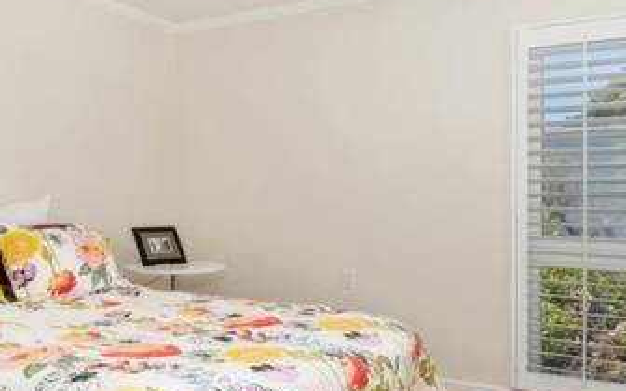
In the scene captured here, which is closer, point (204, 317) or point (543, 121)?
point (204, 317)

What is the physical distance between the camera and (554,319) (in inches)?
147

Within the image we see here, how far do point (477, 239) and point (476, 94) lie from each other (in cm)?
81

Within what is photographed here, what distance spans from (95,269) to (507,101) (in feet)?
7.82

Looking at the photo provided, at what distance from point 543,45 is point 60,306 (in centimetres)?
283

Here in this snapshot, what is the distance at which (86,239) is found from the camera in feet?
10.8

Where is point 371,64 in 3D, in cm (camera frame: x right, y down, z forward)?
(33, -79, 422)

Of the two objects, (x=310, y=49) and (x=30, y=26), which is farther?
(x=310, y=49)

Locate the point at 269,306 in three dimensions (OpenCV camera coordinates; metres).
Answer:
(-0.20, 0.48, 2.87)

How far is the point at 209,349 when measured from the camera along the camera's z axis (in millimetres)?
2065

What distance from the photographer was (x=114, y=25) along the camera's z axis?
14.3ft

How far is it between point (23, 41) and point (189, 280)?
1.98 metres

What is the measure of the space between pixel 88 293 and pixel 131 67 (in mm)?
1959

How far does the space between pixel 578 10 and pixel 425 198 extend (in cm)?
125

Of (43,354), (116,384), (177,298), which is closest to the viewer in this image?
(116,384)

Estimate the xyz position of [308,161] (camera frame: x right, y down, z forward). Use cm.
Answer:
(-6, -22, 441)

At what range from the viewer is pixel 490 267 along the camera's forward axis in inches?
152

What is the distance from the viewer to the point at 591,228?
3672mm

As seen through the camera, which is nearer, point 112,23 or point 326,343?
point 326,343

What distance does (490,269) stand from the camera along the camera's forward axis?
3856 millimetres

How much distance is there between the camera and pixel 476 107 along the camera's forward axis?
3.93m

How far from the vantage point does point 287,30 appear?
449 cm

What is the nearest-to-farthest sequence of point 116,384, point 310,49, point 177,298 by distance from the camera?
point 116,384 < point 177,298 < point 310,49
